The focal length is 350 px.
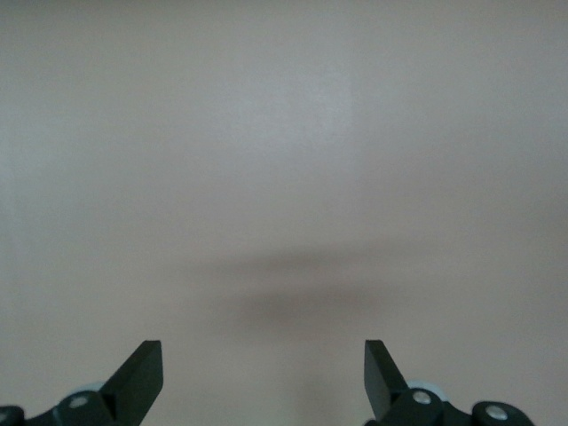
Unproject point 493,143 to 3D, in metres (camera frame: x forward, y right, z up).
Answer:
(0.549, 0.332, 0.118)

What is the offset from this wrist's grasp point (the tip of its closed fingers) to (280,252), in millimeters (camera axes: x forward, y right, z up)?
(421, -1, 2)

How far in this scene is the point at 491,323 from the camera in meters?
0.592

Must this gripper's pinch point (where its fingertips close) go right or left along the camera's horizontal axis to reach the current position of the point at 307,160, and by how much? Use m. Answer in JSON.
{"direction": "right", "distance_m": 0.044}

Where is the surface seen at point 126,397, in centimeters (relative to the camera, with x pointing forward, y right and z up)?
(11.7, -5.5, -6.2)

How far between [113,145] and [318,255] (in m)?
0.387

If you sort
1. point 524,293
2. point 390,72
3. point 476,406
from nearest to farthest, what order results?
point 476,406, point 390,72, point 524,293

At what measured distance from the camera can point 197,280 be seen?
1.952 feet

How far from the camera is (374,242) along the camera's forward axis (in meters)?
0.579

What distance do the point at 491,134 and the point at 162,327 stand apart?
0.641m

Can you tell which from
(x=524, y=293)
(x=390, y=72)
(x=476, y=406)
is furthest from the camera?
(x=524, y=293)

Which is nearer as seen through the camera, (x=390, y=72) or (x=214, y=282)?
(x=390, y=72)

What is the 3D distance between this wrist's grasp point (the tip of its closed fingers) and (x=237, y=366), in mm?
504

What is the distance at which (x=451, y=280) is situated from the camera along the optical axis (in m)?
0.586

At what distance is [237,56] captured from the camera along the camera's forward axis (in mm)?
543

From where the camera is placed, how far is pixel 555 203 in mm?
559

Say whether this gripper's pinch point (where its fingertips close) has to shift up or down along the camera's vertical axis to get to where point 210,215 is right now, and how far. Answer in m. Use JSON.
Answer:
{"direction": "up", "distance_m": 0.065}

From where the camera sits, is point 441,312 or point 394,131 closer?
point 394,131

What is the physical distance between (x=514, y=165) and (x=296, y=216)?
1.190 ft

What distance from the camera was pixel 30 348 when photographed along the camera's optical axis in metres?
0.615

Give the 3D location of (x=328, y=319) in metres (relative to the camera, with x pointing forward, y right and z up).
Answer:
(0.601, 0.074, -0.180)

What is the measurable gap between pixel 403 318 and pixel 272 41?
50.8 cm

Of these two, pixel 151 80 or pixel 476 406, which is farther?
pixel 151 80

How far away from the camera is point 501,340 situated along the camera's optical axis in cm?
59.3

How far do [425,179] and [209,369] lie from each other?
503 millimetres

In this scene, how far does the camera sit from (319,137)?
554mm

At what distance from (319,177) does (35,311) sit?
552mm
